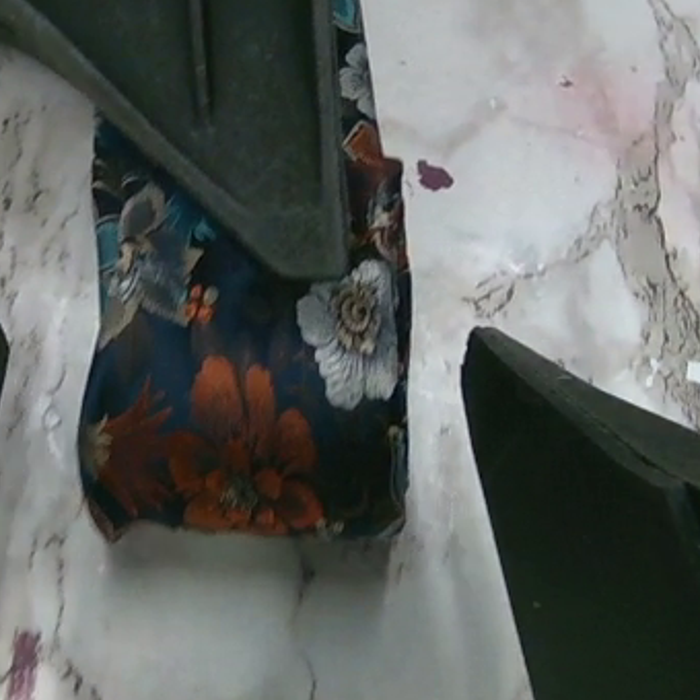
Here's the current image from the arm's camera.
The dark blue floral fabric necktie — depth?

0.130 m

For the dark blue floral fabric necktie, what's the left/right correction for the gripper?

0.004 m to the right

